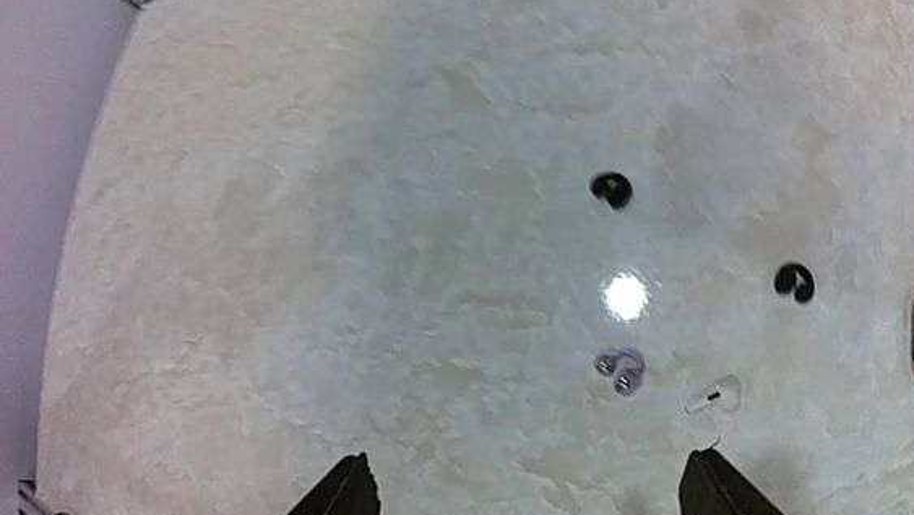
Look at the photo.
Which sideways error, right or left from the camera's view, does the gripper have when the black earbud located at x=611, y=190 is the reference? Left.
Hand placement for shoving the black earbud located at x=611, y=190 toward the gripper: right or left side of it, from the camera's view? Right.
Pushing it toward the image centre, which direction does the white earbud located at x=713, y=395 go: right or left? Left.
